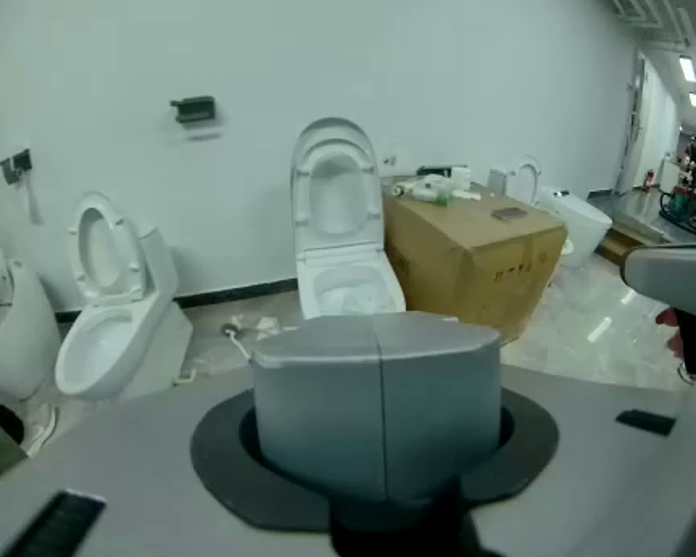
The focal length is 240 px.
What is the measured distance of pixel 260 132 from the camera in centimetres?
96.6

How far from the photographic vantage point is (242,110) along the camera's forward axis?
89.2 centimetres

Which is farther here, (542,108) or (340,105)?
(542,108)

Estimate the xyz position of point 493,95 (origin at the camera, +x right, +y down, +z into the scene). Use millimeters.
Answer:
(846, -1041, 1007)

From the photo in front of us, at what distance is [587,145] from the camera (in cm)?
137.9

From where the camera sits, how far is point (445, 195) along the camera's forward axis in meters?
0.889

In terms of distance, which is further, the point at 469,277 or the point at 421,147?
the point at 421,147

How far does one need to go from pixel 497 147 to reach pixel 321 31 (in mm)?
1204

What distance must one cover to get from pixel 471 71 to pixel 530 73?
0.541 metres

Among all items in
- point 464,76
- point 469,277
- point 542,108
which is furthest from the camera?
point 542,108

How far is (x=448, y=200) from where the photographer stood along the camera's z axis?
90.7 cm

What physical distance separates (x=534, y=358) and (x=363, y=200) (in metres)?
1.103

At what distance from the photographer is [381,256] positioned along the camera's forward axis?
101.8 cm

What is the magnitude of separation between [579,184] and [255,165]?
2.717 metres

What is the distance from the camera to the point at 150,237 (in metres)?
0.890

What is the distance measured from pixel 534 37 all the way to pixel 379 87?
1.209 meters

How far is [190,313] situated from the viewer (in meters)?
1.371

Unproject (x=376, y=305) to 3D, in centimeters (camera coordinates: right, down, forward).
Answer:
(11.4, 11.0, 99.9)

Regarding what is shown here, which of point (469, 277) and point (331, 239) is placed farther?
point (331, 239)

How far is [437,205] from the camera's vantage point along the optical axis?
2.987ft

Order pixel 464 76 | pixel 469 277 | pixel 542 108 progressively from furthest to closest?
pixel 542 108 > pixel 464 76 > pixel 469 277

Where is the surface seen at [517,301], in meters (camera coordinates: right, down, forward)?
(0.652, 0.114, 0.826)

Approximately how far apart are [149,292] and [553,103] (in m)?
2.663
